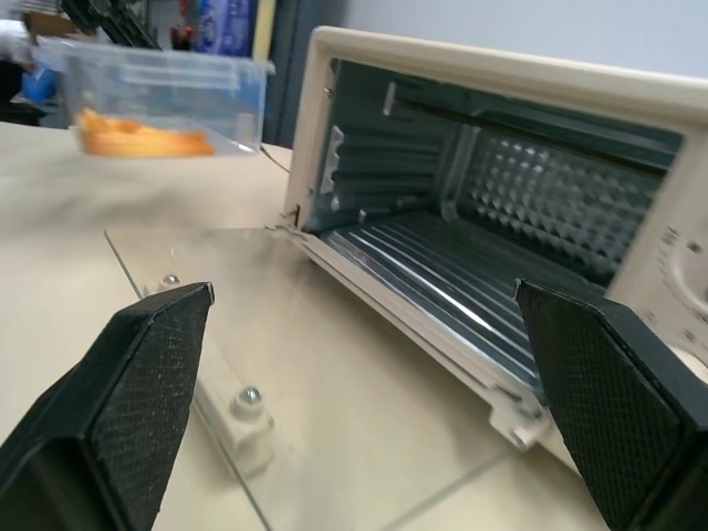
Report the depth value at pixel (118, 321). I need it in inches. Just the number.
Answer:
2.8
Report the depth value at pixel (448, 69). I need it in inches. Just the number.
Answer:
9.8
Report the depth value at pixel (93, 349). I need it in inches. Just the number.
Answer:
2.6
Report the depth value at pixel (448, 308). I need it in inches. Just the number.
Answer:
12.1
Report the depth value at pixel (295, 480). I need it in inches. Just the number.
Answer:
7.9
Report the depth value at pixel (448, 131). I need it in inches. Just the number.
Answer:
17.9
